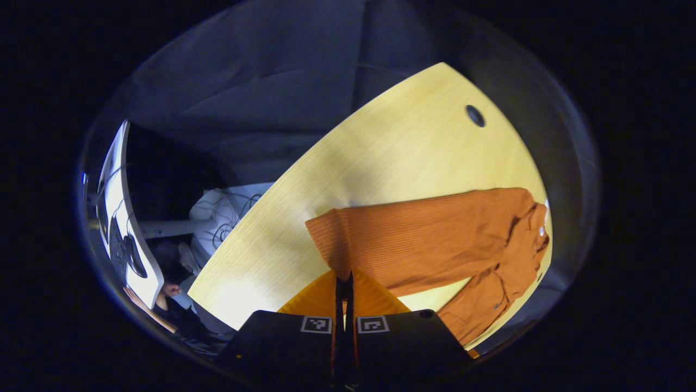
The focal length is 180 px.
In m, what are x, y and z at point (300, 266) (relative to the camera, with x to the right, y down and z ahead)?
(-0.052, 0.087, 0.182)

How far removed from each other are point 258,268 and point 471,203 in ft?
0.998

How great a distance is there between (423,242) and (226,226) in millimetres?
1016

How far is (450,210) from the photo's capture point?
0.202 m

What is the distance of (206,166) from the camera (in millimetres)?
702

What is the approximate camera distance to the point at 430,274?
0.198 meters

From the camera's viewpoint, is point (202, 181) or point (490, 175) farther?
point (202, 181)

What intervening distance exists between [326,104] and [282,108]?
149 millimetres

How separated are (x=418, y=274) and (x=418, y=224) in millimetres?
78

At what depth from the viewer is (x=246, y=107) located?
41.3cm

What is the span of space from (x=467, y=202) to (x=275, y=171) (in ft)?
2.561

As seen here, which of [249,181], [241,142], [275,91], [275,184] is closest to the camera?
[275,184]

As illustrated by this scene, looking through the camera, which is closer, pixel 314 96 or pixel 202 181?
pixel 314 96

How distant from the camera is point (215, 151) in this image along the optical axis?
0.627 meters

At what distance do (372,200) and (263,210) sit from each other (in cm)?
12.3

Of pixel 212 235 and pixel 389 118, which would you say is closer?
pixel 389 118

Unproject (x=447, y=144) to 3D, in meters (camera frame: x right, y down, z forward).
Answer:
(0.145, -0.092, 0.209)

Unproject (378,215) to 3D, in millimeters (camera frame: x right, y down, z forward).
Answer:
(35, 19, 190)

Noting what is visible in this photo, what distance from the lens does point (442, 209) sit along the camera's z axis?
0.200 meters

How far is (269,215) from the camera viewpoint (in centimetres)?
18.0

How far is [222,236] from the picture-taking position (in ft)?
2.681

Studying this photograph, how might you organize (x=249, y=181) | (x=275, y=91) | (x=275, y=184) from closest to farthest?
(x=275, y=184) → (x=275, y=91) → (x=249, y=181)

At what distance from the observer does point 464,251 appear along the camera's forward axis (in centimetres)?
20.7
